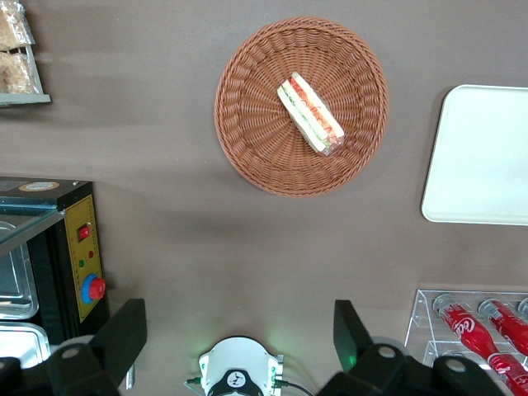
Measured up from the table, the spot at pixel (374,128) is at 4.4 centimeters.
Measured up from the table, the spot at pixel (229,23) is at 0.0 centimeters.
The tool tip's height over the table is 47.6 centimeters.
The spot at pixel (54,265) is 12.4 centimeters above the table.
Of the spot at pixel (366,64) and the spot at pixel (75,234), the spot at pixel (75,234) is higher.
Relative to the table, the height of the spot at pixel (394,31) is 0.0 centimeters.
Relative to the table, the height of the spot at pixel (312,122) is 10.5 centimeters.
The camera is 61.4 centimeters above the table.
